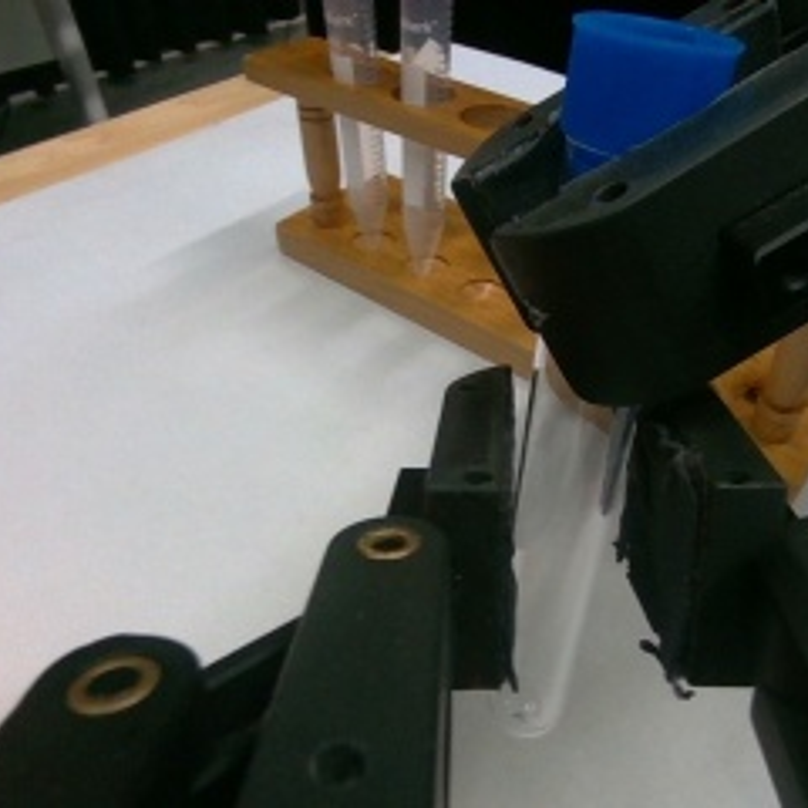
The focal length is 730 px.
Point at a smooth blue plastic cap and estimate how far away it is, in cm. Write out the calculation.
Location: (651, 65)
Endpoints: (568, 89), (705, 106)
Size in the image = √((705 − 568)² + (106 − 89)²) = 138 px
Actual size ≈ 1.4 cm
Depth = focal length × actual size / size in the image = 730 × 1.4 / 138 = 7.4 cm
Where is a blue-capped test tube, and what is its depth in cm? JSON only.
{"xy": [358, 58], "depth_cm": 25.1}
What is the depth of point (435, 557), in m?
0.07
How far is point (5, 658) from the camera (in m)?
0.19
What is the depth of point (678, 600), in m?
0.08
